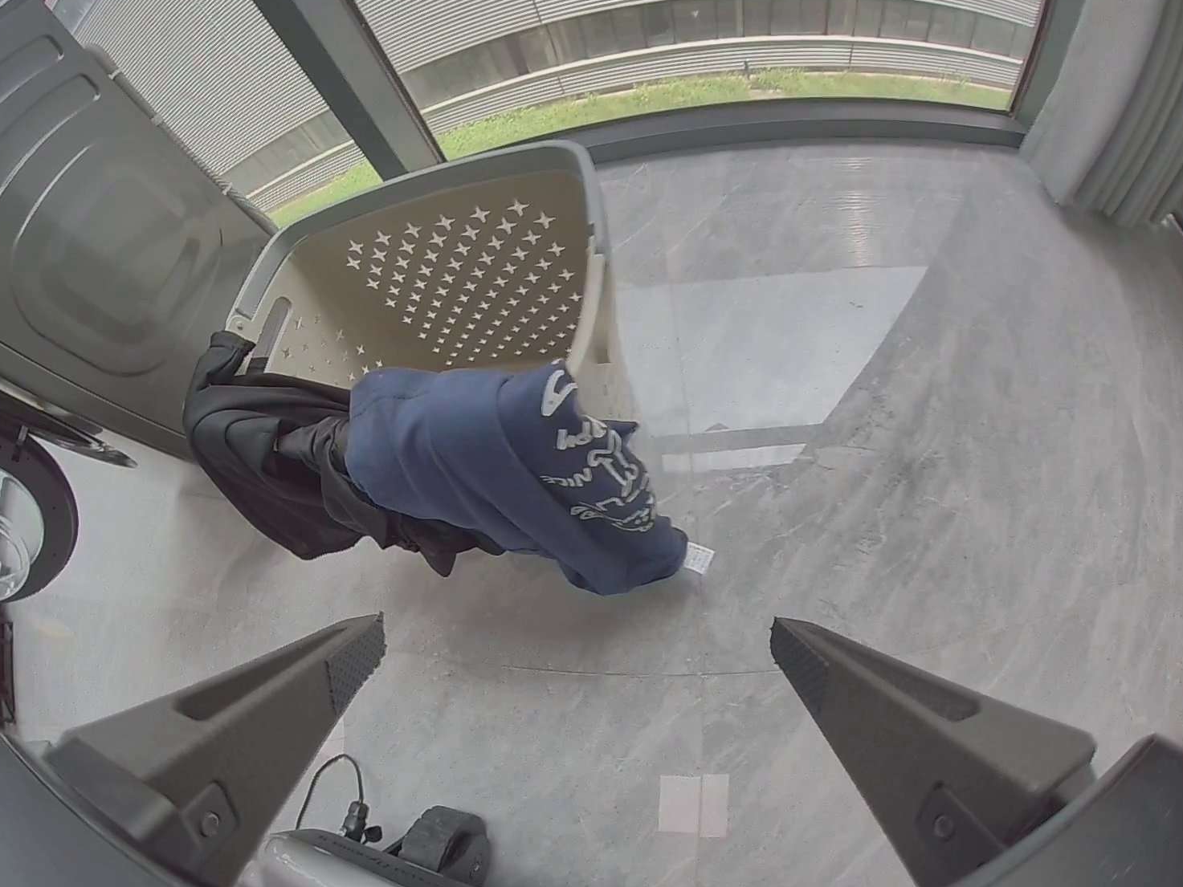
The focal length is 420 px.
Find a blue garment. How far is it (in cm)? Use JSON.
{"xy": [498, 453], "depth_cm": 20.9}
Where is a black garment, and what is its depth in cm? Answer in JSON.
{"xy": [268, 437], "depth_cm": 28.8}
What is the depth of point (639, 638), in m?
0.459
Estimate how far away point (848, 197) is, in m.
0.632
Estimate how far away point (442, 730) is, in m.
0.466
